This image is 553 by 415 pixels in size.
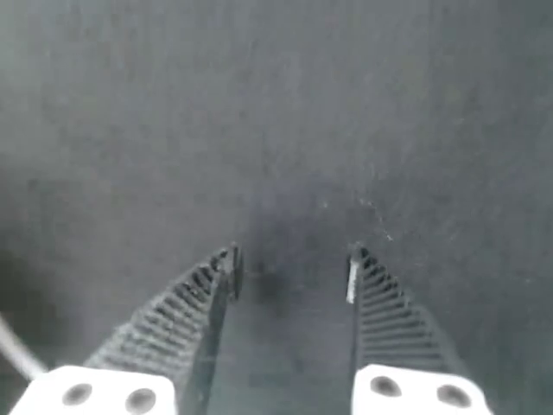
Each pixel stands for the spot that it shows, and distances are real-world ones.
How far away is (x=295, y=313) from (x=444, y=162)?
8.1 centimetres

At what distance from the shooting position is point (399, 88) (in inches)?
5.59

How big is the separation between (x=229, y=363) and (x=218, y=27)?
126mm

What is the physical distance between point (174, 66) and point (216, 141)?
0.098ft

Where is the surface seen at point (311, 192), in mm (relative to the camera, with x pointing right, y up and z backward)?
(11, 6, -147)

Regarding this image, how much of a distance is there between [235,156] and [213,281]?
5.4 centimetres

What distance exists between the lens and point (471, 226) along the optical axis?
5.89 inches

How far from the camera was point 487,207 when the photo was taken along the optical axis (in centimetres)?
14.9

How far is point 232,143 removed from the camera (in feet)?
0.472

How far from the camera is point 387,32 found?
0.455 ft

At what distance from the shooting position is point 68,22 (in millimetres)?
137

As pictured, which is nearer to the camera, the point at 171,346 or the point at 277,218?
the point at 171,346

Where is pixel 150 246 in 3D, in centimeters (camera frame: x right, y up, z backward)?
(-5.0, -1.5, -14.7)

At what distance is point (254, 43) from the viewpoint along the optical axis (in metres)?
0.138

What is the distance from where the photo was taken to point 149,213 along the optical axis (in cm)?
14.6

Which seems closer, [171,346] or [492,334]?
[171,346]

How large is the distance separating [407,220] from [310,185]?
3.9cm

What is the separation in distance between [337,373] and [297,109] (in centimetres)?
10.5

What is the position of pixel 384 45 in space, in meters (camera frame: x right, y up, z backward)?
(0.036, 0.058, -0.139)

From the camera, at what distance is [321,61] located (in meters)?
0.140
